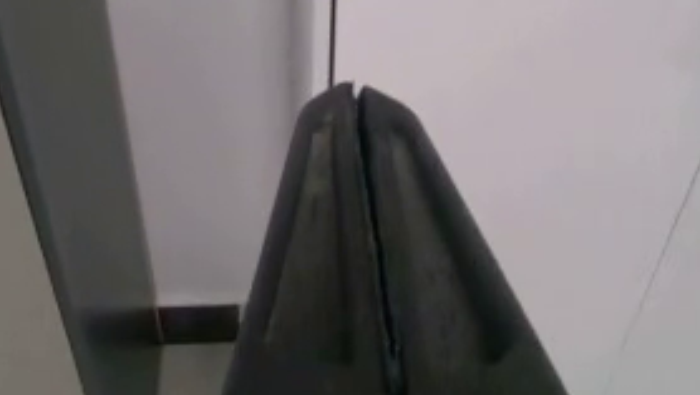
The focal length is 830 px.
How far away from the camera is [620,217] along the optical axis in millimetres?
520

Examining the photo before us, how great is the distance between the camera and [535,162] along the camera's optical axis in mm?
483

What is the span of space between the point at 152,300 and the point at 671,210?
20.54 inches

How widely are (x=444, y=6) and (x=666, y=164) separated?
0.584 feet

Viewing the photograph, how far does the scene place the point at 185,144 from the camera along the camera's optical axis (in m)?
0.74

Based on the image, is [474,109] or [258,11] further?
[258,11]

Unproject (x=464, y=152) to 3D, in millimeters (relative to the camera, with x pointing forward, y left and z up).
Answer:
(472, -64, 26)

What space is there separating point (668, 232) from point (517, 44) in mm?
186

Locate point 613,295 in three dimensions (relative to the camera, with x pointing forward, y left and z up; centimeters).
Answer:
(57.0, -17.4, -6.5)

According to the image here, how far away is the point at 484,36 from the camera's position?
424 millimetres

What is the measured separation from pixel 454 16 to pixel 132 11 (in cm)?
33.2

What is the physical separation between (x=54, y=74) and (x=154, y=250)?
0.36 meters

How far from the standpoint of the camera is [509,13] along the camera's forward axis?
41.7 cm

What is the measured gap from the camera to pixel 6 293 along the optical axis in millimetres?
501

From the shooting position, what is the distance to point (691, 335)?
2.021ft

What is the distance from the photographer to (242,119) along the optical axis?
2.397ft

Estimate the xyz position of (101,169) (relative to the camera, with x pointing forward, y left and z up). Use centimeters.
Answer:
(61.8, 19.0, 2.1)

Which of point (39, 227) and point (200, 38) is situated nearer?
point (39, 227)

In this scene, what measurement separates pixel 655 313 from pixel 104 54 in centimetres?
44.8

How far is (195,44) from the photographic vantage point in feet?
2.21
